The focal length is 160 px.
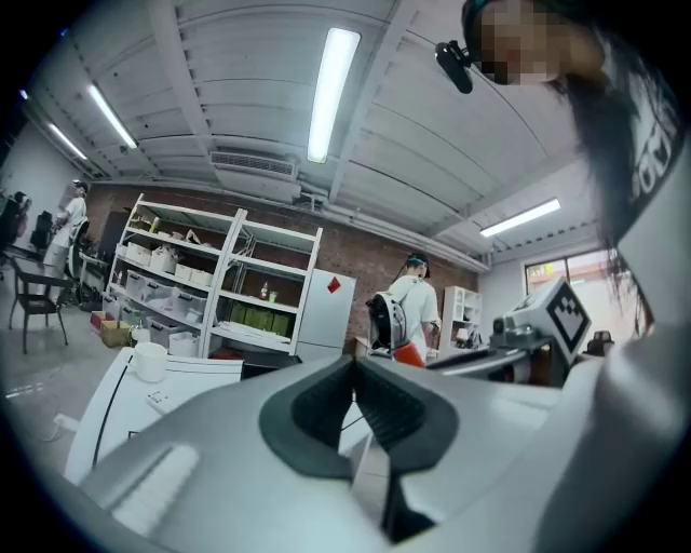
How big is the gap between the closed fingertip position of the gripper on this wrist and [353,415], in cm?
52.5

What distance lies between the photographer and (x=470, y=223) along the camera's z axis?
247.2cm

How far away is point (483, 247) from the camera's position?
311.5 centimetres

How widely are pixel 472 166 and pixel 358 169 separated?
143.4cm

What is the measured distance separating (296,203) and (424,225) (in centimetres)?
236.2

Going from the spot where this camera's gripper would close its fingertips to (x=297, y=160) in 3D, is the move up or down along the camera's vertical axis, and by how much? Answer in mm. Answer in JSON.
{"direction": "up", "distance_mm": 1304}

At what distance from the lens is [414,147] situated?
1.478 metres

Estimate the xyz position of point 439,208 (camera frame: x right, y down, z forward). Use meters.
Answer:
(1.493, -1.103, 2.351)

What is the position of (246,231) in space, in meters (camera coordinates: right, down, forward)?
(-1.445, -0.637, 2.058)

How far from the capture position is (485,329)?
2981 mm

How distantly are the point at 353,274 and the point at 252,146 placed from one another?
96.50 inches

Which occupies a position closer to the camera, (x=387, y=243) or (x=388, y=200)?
(x=388, y=200)

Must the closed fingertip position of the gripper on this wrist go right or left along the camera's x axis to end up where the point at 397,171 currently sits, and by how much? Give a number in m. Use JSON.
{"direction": "right", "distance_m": 0.637}

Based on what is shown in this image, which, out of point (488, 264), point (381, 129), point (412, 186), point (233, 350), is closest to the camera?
point (381, 129)

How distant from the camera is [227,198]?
229.3 centimetres

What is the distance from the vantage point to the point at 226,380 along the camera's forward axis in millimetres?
432

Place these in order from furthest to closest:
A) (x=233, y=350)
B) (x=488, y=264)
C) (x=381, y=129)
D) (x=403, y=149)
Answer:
(x=488, y=264) > (x=233, y=350) > (x=403, y=149) > (x=381, y=129)

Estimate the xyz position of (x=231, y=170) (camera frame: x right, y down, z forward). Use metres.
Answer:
(-1.668, -1.522, 1.791)

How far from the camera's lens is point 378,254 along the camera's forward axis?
9.354 ft

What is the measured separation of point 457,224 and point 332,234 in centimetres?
209.4

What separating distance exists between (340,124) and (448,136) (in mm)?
1146

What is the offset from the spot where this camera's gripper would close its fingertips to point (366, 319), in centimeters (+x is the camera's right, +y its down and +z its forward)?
(28.8, 64.8, 250.1)

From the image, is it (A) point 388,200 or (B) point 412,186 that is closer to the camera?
(B) point 412,186

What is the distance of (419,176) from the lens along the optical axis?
73.68 inches

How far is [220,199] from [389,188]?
2.826 m

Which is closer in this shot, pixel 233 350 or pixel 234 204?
pixel 233 350

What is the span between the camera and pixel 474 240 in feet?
9.664
